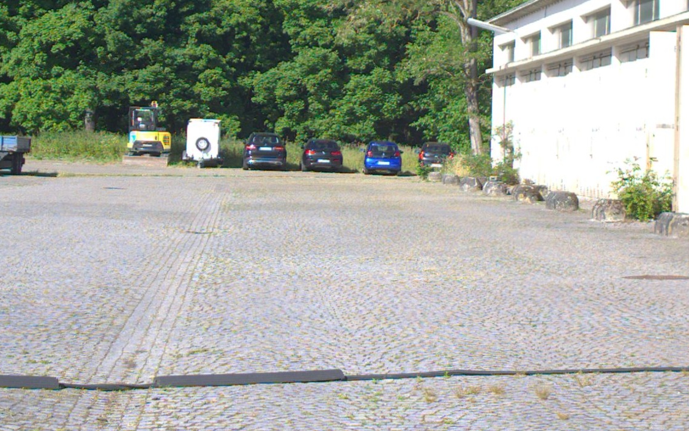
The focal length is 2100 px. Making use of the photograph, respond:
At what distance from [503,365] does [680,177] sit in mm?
26987

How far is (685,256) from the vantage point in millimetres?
27759

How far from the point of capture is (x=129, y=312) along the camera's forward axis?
18302 millimetres

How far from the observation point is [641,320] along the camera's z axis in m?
17.8

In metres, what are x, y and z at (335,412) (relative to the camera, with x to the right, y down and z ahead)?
(-0.05, 1.12, 12.05)

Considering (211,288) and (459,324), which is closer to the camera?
(459,324)

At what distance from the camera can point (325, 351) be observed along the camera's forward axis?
15357 mm

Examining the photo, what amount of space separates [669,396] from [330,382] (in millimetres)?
2073

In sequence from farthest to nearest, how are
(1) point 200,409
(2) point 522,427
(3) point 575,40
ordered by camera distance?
(3) point 575,40, (1) point 200,409, (2) point 522,427

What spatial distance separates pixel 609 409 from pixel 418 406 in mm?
1106

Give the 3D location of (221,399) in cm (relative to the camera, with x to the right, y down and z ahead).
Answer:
(-74, 110, 1269)

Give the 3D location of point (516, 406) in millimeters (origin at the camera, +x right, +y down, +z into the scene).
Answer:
(1003, 1105, 12279)

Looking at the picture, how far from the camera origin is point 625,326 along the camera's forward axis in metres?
17.2

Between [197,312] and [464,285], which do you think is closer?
[197,312]

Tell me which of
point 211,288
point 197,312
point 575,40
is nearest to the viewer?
point 197,312

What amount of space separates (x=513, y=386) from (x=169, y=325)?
496 cm

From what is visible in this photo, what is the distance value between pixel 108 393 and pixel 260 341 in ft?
11.3

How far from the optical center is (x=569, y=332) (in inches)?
657

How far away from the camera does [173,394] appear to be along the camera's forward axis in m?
12.9

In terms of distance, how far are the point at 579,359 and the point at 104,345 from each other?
138 inches

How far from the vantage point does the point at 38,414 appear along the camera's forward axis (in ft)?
39.1

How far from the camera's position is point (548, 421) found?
38.7 feet

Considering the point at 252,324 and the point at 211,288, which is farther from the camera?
the point at 211,288
